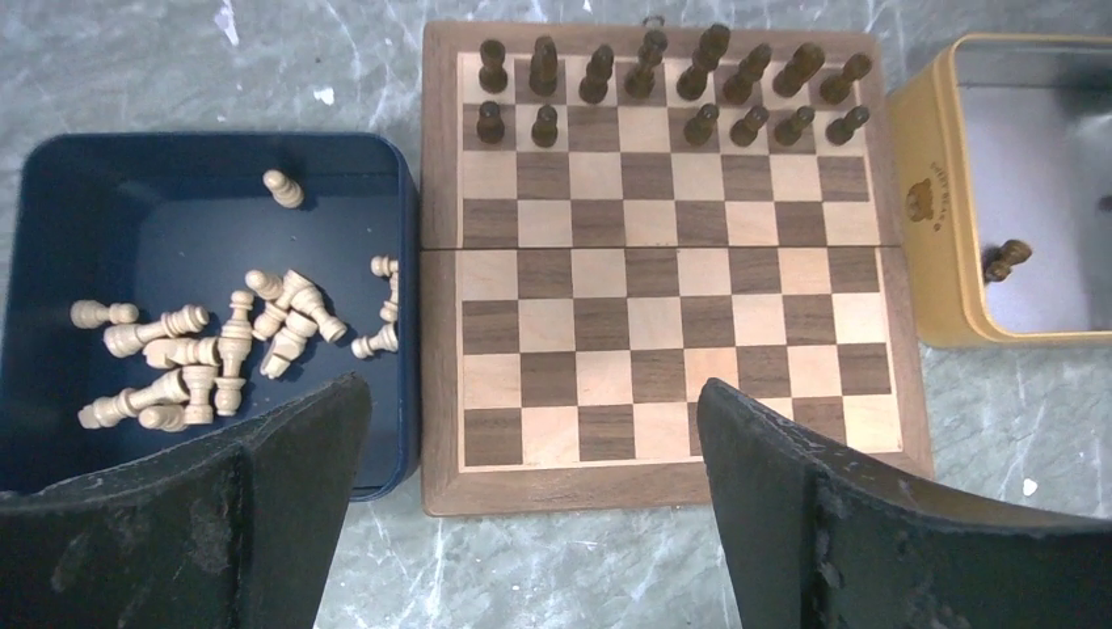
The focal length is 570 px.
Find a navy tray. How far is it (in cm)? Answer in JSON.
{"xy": [152, 219], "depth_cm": 32.8}
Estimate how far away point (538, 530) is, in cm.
32.2
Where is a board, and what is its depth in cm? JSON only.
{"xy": [647, 262], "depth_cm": 32.5}
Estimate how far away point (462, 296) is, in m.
0.313
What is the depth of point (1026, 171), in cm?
38.3
